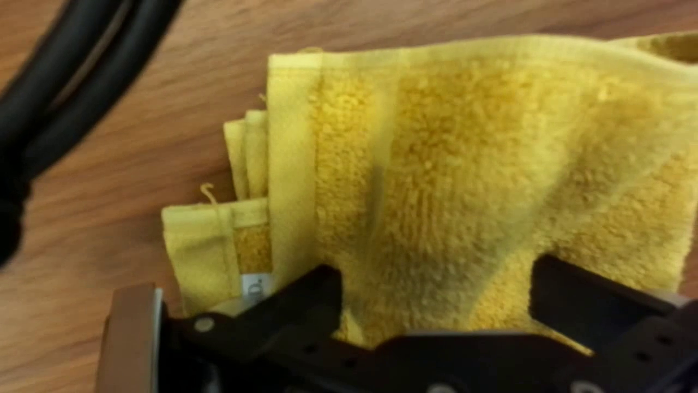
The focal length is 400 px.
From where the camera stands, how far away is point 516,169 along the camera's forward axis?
0.351 ft

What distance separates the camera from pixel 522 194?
0.110 metres

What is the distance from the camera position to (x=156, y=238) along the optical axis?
0.137 metres

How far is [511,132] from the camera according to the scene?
0.105 meters

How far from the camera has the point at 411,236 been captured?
11.8 cm

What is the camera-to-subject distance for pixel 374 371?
7.5 centimetres
